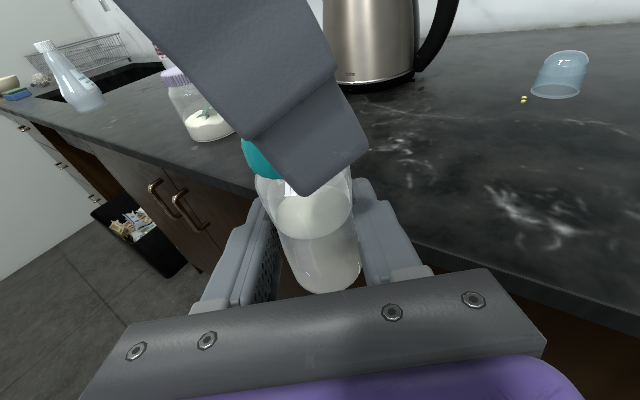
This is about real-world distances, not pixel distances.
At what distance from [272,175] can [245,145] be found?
1.6cm

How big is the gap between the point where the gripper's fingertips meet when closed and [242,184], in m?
0.160

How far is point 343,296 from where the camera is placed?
0.064 metres

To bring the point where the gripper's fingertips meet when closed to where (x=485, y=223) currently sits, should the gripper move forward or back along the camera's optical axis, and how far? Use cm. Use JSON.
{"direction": "forward", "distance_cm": 3.7}

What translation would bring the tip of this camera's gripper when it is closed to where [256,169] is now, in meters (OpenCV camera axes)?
(-0.022, -0.017, -0.050)

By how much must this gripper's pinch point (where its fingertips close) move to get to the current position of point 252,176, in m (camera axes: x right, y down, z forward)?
(-0.074, -0.032, 0.144)

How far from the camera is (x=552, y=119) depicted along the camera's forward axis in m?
0.272

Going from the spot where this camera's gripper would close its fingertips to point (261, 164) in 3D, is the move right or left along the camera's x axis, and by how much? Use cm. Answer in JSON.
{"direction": "left", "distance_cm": 1.9}

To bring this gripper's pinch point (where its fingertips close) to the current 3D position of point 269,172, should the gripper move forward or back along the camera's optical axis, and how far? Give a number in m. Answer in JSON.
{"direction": "back", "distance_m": 0.055}

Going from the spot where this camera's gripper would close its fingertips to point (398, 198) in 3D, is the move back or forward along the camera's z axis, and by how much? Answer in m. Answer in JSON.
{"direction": "forward", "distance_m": 0.073}

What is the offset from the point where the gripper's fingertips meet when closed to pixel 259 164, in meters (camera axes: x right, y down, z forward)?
(-0.020, -0.018, -0.054)

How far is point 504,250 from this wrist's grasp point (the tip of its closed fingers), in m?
0.130

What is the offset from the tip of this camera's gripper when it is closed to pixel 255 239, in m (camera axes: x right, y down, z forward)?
(-0.025, 0.012, -0.042)

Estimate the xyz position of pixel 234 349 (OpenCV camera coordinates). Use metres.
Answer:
(-0.019, 0.033, 0.057)

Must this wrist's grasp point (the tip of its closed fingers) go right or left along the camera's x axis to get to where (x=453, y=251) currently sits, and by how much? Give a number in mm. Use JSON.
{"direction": "right", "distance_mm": 95}

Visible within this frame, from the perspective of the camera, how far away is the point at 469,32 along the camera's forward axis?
565 millimetres

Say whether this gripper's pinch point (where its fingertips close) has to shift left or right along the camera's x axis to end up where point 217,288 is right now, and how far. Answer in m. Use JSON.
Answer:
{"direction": "left", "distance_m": 0.032}

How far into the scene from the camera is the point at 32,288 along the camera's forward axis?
4.359 ft
